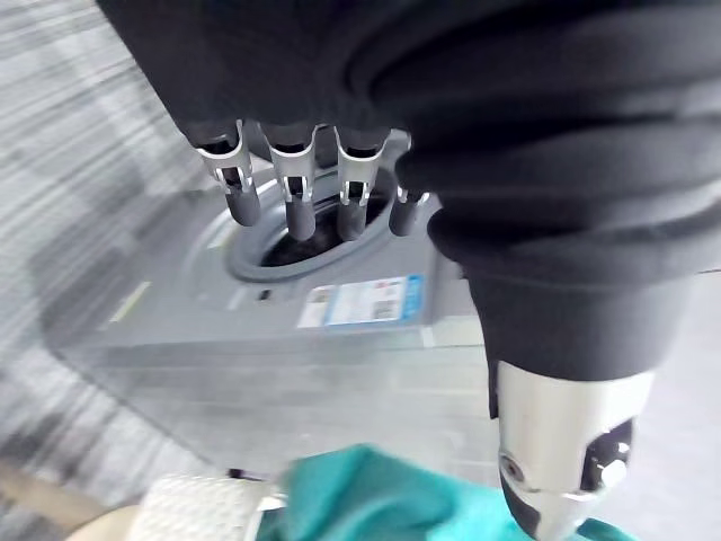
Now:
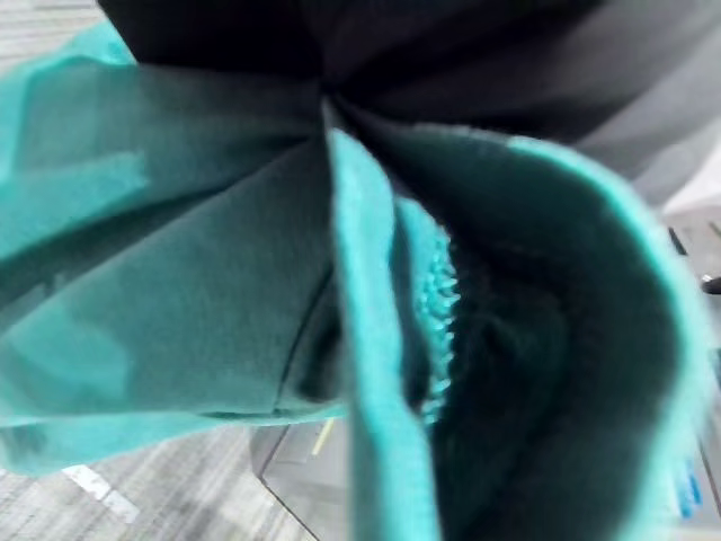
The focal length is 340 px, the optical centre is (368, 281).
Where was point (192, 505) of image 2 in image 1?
out of view
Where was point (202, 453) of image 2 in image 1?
out of view
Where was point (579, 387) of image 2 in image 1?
on the gripper
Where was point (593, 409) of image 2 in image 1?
on the gripper
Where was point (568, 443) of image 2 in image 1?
on the gripper
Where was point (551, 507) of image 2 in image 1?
on the gripper
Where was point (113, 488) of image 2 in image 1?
out of view
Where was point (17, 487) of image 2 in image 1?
out of view
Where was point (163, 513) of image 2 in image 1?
out of view
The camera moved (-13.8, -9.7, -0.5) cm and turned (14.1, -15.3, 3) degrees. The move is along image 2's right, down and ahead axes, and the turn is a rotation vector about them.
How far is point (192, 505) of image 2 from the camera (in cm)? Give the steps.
Same point in image 1: out of view, so can't triangulate
Depth by eye ≈ 54.6 cm
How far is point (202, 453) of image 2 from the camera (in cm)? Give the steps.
Same point in image 1: out of view, so can't triangulate
Depth by eye ≈ 57.6 cm
